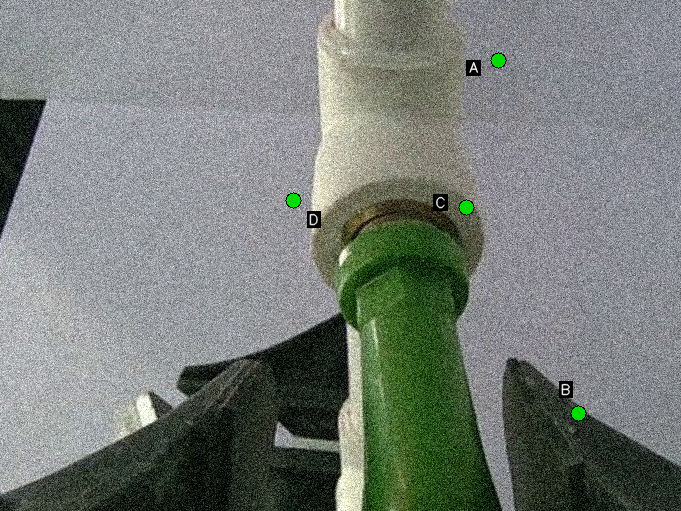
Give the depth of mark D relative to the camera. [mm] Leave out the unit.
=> 862
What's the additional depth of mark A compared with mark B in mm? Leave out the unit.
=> 697
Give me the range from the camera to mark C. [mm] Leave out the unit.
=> 162
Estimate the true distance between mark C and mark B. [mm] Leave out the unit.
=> 68
